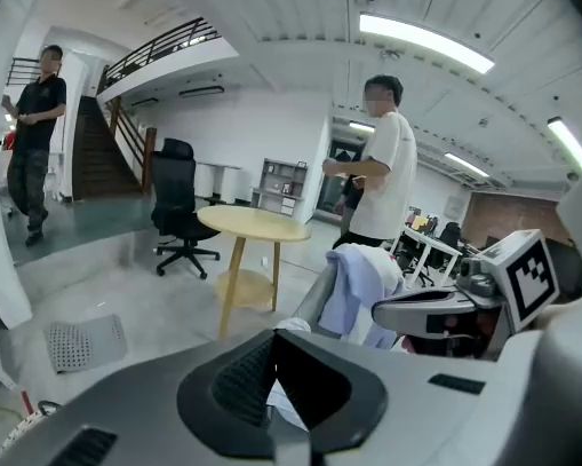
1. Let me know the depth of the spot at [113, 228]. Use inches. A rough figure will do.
Close to 46 inches.
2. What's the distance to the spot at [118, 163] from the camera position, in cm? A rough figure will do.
261 centimetres or so.
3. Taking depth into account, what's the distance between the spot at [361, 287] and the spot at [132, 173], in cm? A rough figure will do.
roughly 448 centimetres
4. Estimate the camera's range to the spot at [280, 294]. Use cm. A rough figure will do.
Looks like 142 centimetres.
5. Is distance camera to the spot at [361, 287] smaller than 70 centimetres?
Yes.
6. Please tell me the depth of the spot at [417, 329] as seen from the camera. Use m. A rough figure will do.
About 0.13 metres.
